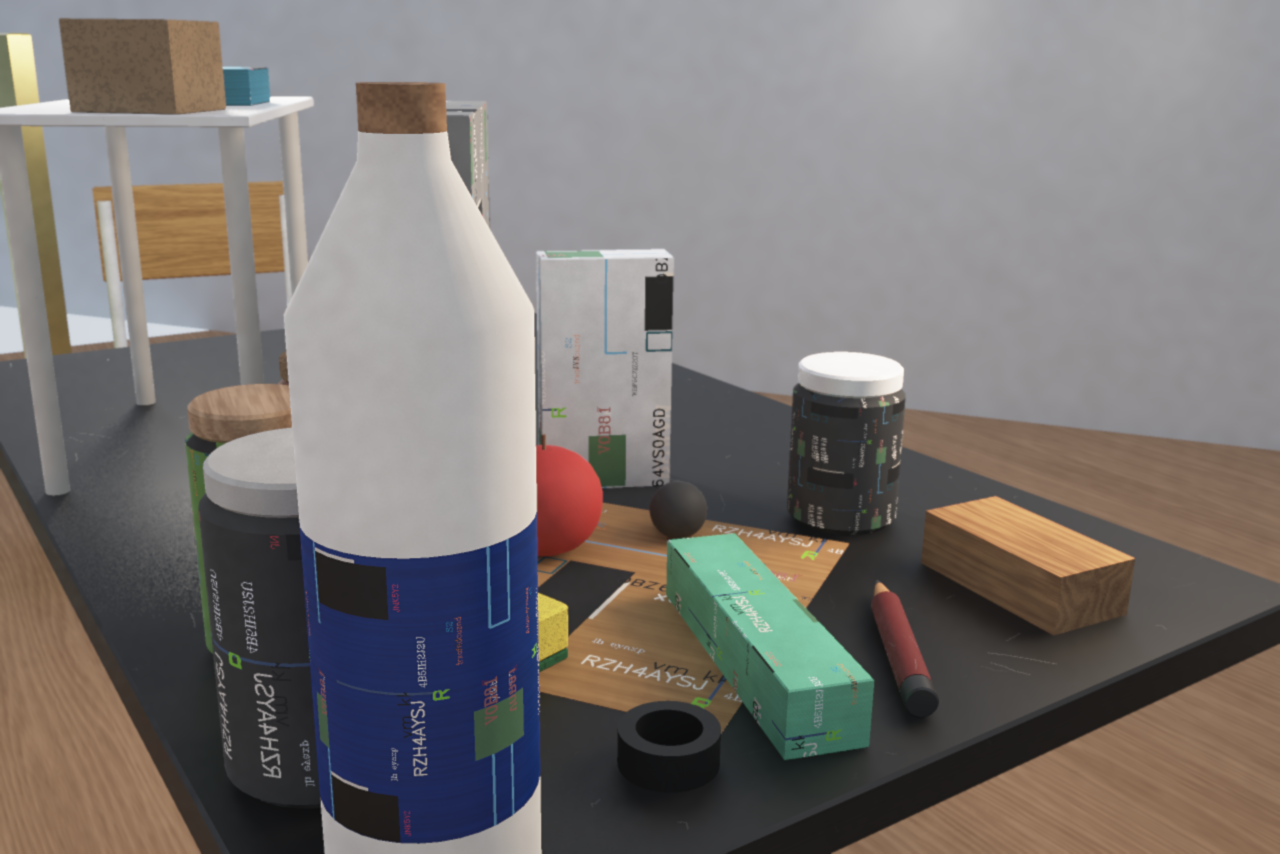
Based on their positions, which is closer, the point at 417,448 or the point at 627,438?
the point at 417,448

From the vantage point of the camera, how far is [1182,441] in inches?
148.89

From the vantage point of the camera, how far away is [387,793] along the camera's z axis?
17.54 inches

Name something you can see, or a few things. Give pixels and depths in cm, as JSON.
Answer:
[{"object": "ball", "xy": [678, 509], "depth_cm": 81.5}, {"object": "box", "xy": [770, 648], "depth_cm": 60.6}]

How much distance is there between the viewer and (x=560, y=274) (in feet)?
2.873

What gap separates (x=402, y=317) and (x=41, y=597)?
8.425 feet

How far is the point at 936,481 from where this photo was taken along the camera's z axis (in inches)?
37.67

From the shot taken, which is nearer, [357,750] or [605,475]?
[357,750]

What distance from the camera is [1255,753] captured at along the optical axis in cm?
209.5

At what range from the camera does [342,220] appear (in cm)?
40.8

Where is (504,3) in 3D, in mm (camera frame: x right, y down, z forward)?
(-471, -1471, 4212)

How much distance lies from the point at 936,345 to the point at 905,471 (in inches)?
123.10

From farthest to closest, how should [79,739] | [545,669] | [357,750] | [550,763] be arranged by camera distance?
[79,739] > [545,669] > [550,763] > [357,750]

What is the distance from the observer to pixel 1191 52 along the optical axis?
3.498 metres

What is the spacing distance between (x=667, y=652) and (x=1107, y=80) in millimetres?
3424

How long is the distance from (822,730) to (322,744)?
240mm

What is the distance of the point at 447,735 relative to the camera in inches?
17.32

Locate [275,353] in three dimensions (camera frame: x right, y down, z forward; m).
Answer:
(-0.398, -0.080, 1.325)
